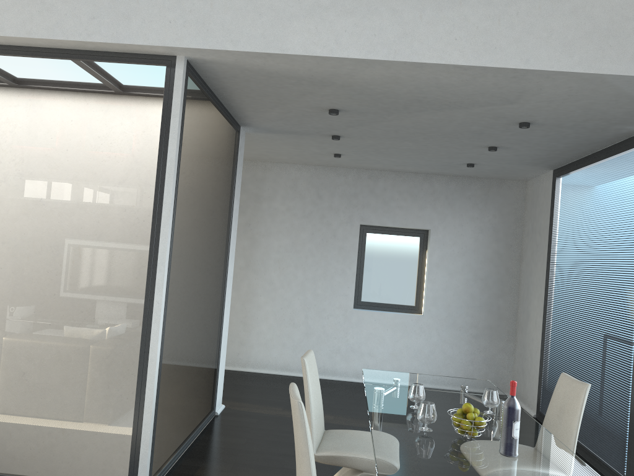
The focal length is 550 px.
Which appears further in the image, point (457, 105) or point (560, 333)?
point (560, 333)

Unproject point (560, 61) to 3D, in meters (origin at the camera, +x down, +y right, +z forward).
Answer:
(-1.00, 1.38, 3.11)

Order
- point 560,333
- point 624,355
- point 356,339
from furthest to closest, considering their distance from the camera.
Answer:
point 356,339
point 560,333
point 624,355

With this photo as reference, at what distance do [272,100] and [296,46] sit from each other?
1.04 metres

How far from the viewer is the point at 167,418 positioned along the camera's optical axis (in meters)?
3.64

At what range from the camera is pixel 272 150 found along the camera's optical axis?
6259 millimetres

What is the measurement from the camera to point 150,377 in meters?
3.32

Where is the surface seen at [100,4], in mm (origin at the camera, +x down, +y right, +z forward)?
(-1388, -1285, 3261)

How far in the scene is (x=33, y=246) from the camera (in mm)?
3389

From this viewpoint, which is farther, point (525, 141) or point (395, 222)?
point (395, 222)

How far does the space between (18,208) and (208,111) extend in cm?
145

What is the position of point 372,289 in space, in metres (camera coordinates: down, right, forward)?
(0.67, 0.73, 7.20)

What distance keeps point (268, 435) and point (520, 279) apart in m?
3.86

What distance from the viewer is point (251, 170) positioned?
7129mm

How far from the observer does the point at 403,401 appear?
3219mm

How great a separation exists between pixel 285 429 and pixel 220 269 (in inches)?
60.0

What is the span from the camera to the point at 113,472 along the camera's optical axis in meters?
3.31

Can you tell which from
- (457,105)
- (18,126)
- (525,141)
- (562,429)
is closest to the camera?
(562,429)

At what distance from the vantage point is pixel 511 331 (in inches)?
271

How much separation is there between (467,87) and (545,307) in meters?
3.34

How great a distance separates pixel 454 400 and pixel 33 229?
9.16ft

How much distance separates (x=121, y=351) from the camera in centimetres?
334

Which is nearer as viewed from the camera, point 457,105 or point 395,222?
point 457,105
